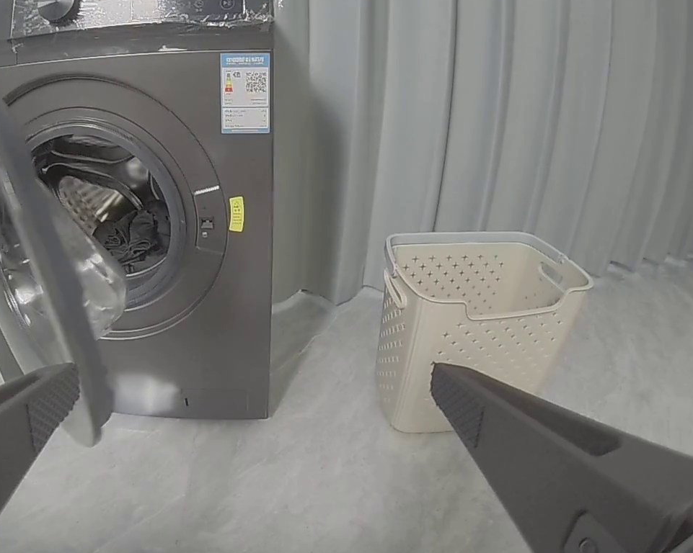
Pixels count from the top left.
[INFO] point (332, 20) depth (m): 0.784
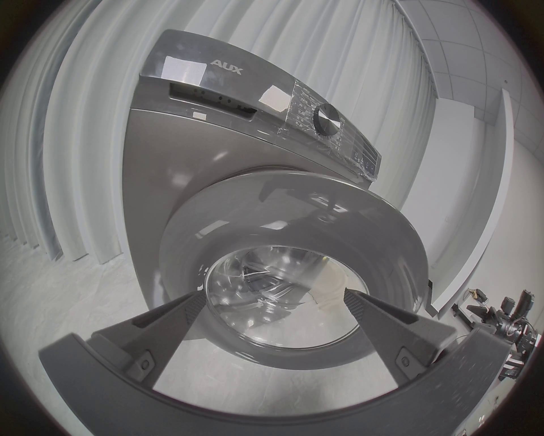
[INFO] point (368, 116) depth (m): 0.772
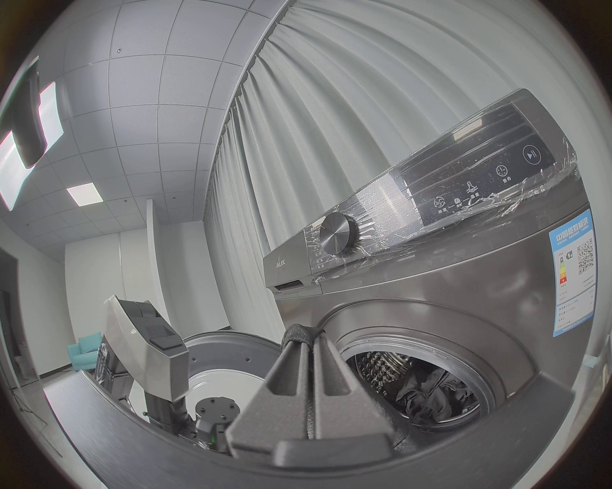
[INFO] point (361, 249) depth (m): 0.202
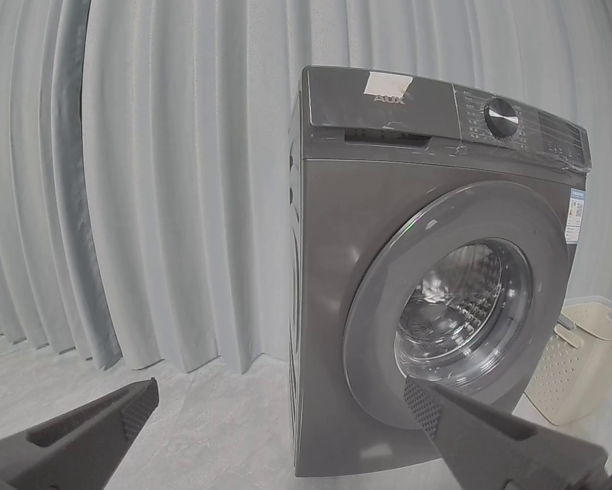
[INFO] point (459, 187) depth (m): 0.352
